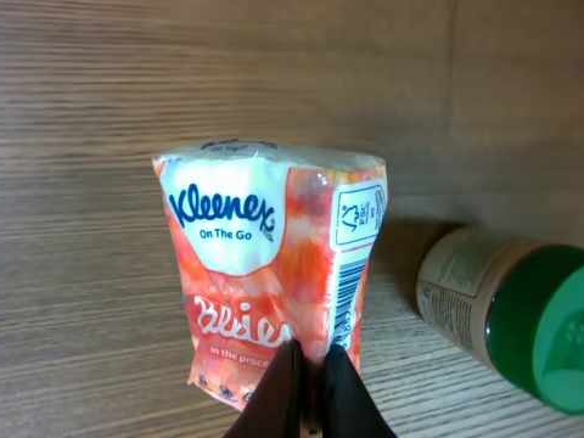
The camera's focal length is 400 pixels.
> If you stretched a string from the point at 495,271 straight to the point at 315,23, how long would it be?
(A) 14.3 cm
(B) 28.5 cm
A
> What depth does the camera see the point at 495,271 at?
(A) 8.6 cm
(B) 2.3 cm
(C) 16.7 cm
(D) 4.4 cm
C
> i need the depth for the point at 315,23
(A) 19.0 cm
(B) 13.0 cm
A
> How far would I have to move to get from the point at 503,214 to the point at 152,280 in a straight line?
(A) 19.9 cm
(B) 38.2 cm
A
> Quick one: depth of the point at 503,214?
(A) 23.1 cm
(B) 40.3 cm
A
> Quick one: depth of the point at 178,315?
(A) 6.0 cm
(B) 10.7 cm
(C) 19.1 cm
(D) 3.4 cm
C
